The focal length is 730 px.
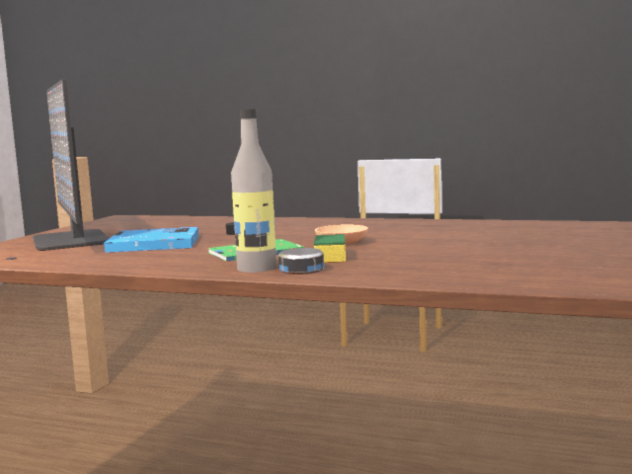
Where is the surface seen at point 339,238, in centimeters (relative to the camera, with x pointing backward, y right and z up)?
(-145.7, 4.6, -0.3)

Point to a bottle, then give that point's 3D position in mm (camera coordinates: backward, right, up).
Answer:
(253, 201), at (-1347, -116, 65)

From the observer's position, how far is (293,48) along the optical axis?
442.5 centimetres

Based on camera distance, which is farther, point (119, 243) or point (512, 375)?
point (512, 375)

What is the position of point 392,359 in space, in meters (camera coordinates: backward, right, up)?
(-3.246, 0.340, -0.546)

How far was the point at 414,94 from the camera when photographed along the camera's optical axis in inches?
166.20

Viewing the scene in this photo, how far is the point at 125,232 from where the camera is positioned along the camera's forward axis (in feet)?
5.82

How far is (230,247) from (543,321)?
2556mm

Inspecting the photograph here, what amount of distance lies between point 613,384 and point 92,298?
210.5cm

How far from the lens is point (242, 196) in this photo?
1.35m

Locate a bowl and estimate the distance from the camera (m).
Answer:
(349,237), 1.583 m

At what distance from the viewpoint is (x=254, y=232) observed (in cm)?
135.6

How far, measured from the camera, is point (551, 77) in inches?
155.56

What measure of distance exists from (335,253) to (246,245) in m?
0.18

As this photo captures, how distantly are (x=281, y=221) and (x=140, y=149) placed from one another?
10.359ft

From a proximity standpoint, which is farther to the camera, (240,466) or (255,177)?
(240,466)

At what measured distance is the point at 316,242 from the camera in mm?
1423

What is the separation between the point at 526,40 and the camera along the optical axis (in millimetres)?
3963
